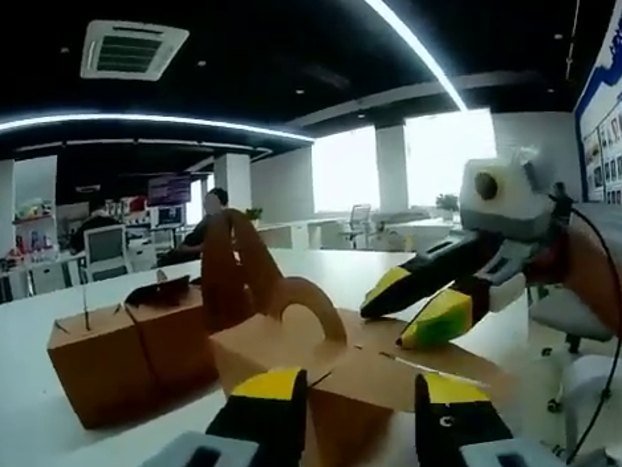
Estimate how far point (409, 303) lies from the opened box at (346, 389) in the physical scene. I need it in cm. 10 centimetres
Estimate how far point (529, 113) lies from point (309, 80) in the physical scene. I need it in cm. 339 centimetres
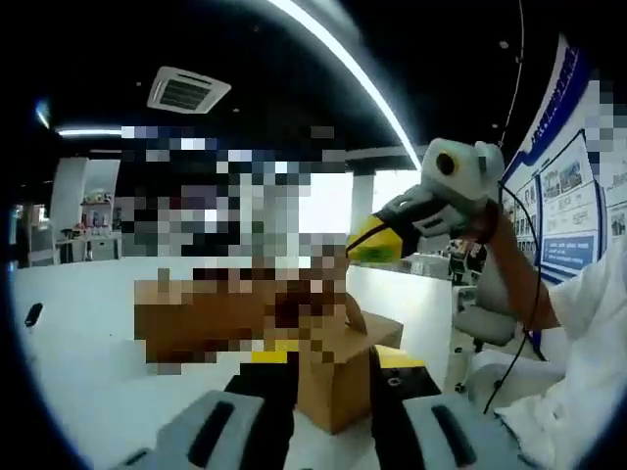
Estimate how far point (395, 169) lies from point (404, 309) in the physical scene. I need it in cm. 466 centimetres
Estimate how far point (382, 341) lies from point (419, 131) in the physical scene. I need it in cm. 370 centimetres
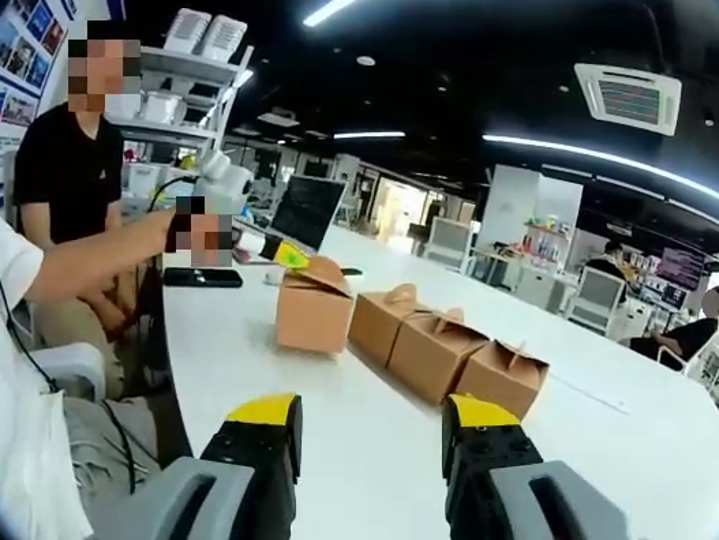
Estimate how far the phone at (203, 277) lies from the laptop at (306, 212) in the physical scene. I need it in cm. 48 centimetres
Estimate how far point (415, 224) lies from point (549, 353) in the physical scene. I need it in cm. 475 centimetres
